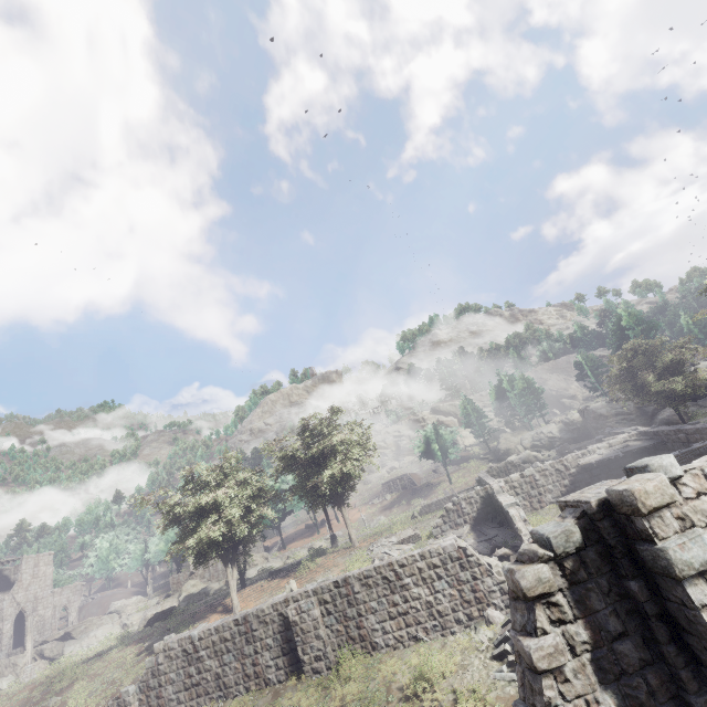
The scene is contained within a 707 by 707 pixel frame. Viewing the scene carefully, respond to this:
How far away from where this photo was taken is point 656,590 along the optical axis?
6.16 metres

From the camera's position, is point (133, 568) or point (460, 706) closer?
point (460, 706)

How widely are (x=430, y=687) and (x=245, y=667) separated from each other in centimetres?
851

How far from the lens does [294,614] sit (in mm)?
15086

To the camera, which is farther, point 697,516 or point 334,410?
point 334,410

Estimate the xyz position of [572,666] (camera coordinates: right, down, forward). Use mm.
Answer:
(3780, 5399, 6094)

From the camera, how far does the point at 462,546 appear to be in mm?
14328

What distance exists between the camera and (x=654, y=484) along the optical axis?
6145 mm

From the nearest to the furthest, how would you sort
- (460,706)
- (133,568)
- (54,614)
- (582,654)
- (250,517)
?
(582,654) → (460,706) → (250,517) → (54,614) → (133,568)

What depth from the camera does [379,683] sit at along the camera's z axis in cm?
1255

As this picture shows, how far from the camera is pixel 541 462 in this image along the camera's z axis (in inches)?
1773

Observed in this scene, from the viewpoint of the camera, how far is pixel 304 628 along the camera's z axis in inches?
585

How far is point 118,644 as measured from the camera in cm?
2620

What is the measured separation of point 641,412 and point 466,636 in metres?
41.5

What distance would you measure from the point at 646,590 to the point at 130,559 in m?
95.5

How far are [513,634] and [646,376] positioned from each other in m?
25.4

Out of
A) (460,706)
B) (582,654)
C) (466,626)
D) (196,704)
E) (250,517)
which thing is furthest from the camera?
(250,517)

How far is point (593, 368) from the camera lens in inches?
2576

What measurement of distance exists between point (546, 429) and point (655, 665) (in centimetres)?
4917

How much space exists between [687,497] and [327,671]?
14.5 meters

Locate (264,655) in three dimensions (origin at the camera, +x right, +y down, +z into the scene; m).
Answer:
(-3.84, 13.03, 15.25)

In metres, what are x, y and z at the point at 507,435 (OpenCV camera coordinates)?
(24.47, 13.07, 56.12)

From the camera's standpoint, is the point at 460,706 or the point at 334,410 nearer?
the point at 460,706
